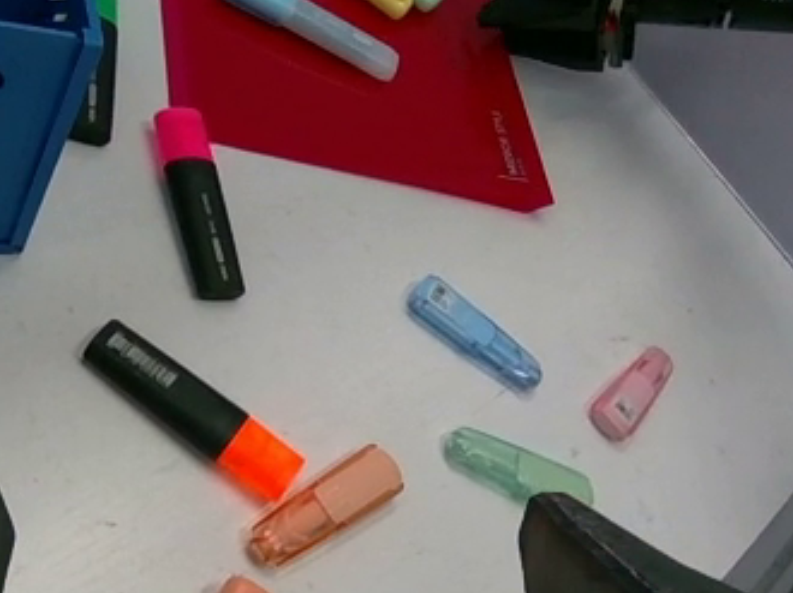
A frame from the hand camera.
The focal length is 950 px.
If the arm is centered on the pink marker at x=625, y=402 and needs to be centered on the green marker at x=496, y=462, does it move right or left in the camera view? left
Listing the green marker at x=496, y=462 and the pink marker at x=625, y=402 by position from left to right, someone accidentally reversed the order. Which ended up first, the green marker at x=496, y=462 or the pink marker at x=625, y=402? the pink marker
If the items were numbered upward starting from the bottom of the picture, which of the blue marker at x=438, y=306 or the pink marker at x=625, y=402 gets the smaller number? the pink marker
